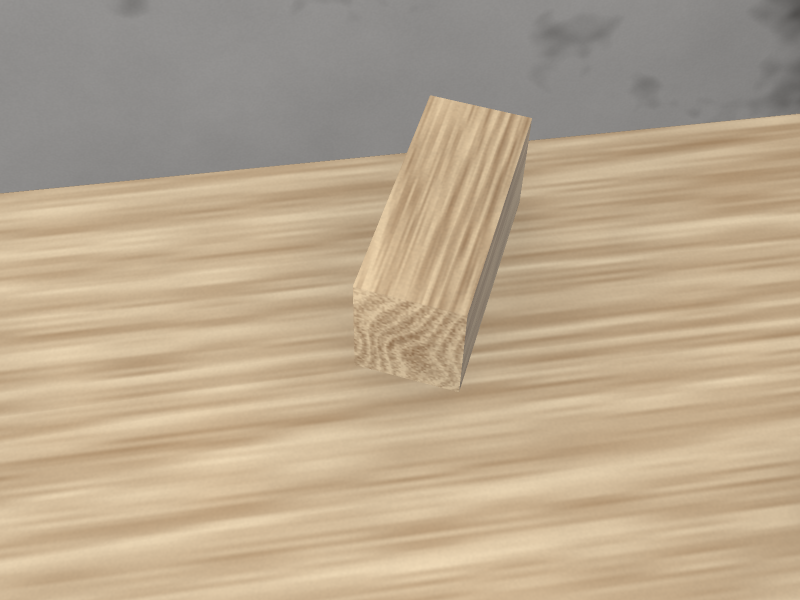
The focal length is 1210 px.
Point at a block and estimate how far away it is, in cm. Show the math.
Position in the image: (440, 243)
Opposite edges: (395, 374), (479, 107)
Span in the image = sqrt((479 - 395)^2 + (374 - 107)^2) = 280 px
Real span: about 6.3 cm
Depth = focal length * real span / span in the image = 1210 * 6.3 / 280 = 27.2 cm
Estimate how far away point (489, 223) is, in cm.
25.2
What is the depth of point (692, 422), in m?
0.258
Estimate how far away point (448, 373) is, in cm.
25.7
